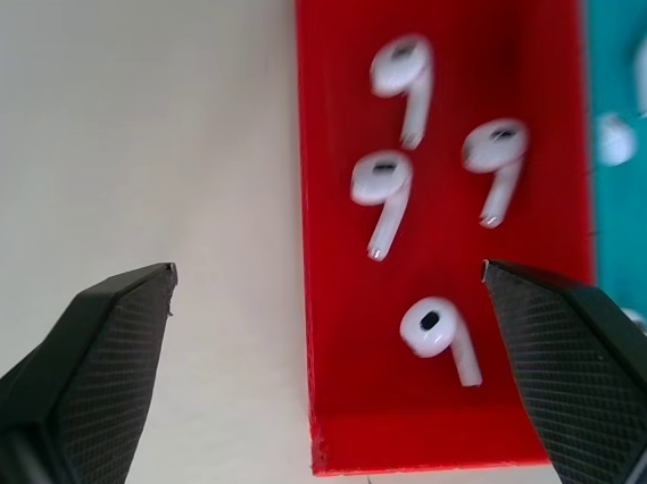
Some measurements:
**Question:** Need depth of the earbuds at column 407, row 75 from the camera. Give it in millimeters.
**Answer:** About 155 millimeters

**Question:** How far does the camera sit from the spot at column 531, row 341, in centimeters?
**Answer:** About 8.5 centimeters

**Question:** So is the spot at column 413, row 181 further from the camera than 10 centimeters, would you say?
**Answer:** Yes

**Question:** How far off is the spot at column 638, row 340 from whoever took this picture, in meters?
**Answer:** About 0.065 meters

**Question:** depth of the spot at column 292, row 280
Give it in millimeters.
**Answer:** About 164 millimeters

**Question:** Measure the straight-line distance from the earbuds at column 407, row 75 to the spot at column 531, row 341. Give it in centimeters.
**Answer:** About 10.4 centimeters

